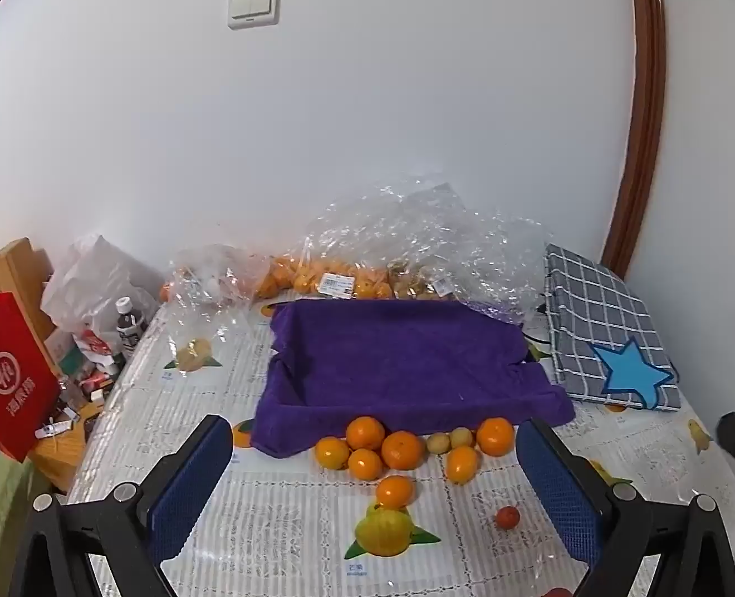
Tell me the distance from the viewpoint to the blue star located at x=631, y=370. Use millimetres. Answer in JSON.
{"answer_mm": 409}

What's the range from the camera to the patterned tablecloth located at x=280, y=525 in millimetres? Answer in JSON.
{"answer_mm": 258}

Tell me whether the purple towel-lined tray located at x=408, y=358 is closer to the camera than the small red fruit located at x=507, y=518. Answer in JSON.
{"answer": false}

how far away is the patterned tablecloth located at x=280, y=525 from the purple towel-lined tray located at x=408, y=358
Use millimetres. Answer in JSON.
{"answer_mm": 275}

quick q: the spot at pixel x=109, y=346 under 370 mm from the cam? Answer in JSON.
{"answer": false}

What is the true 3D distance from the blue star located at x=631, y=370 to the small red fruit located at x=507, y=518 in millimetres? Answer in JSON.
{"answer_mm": 337}

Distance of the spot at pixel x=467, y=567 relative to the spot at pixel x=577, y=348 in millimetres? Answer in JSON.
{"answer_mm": 375}

